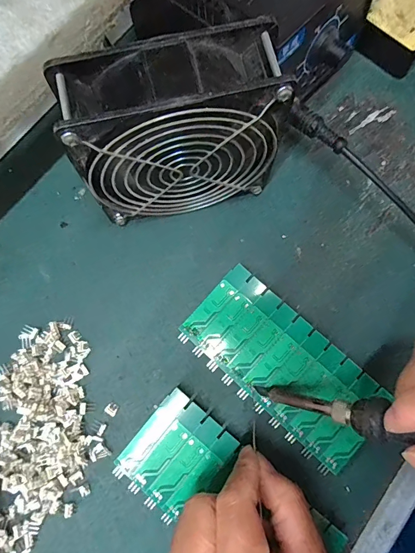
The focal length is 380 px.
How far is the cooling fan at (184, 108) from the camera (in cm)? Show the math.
Edge pixels: (54, 133), (295, 82)
True size ≈ 15.3 cm
Apparent size = √((295 - 54)² + (133 - 82)²) = 246 px
Distance = focal length × true size / apparent size = 380 × 15.3 / 246 = 23.6 cm
